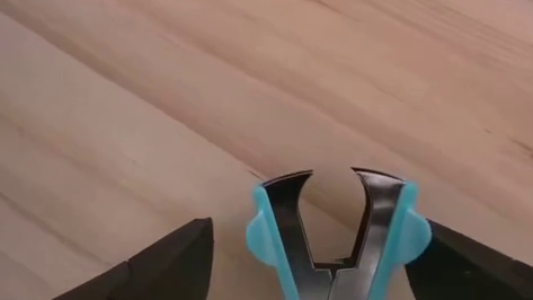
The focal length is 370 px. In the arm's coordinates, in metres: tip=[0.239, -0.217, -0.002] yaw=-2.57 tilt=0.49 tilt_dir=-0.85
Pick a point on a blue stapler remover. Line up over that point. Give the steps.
Blue stapler remover: pixel (336, 292)
Where the gripper would land: (311, 229)
Gap right in the image: about 0.007 m
Gap up in the image: about -0.017 m
Image right, in the arm's axes = (cos(yaw), sin(yaw)) = (cos(-2.57), sin(-2.57)) = (-0.841, -0.541)
Image up, in the arm's axes = (-sin(yaw), cos(yaw)) = (0.541, -0.841)
Move = gap right * image right + gap up * image up = 0.007 * (-0.841, -0.541) + (-0.017) * (0.541, -0.841) = (-0.015, 0.011) m
Goal = tip + move = (0.239, -0.217) + (-0.015, 0.011) = (0.224, -0.206) m
Distance to move = sqrt((-0.015)^2 + 0.011^2) = 0.019 m
Lined up to begin with (within 0.02 m)? 0.019 < 0.02, so yes
